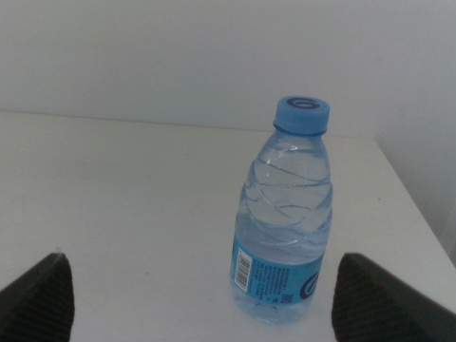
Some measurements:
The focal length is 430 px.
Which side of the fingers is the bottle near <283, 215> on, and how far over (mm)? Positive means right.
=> +56
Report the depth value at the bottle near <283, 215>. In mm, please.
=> 266
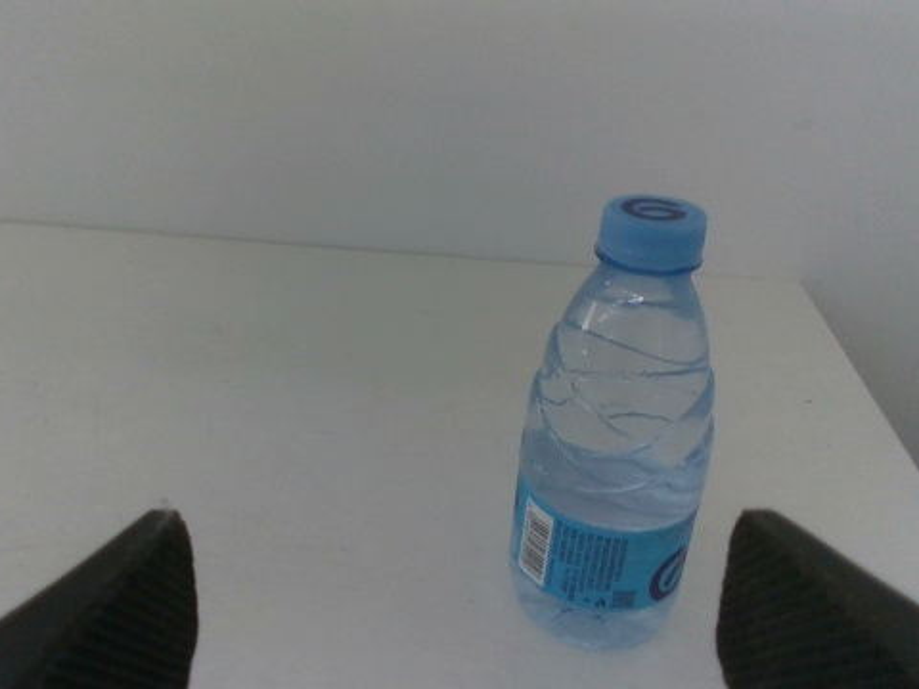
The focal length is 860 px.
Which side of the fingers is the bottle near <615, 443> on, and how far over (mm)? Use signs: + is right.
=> +55
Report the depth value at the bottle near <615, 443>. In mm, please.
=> 269
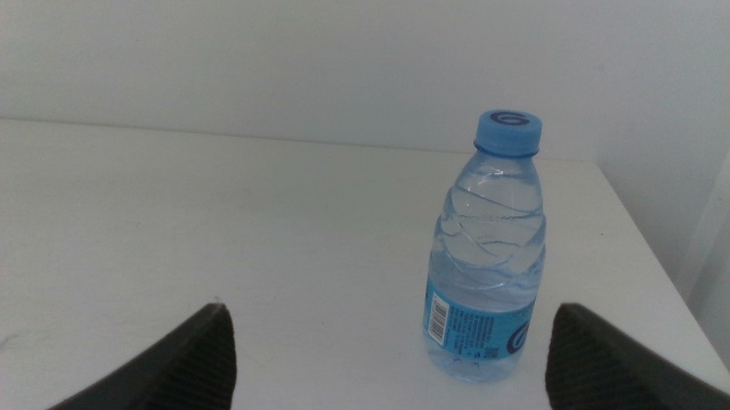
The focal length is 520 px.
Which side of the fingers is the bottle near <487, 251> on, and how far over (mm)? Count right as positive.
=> +56
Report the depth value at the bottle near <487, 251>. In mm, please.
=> 266
